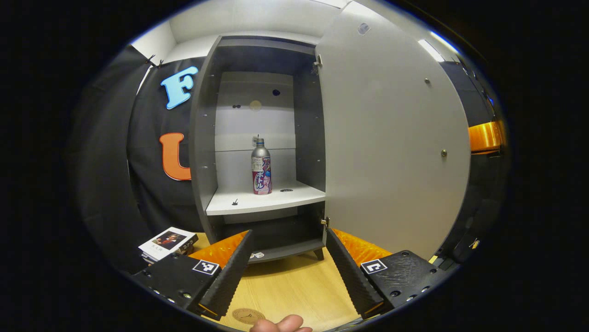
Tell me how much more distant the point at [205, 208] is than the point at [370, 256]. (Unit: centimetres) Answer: 22.5
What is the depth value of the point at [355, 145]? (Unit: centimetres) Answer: 29.5
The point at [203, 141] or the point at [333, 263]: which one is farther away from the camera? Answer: point at [333, 263]
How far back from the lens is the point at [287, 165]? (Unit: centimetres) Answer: 63.3
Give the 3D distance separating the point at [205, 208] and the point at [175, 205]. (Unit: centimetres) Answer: 51.3
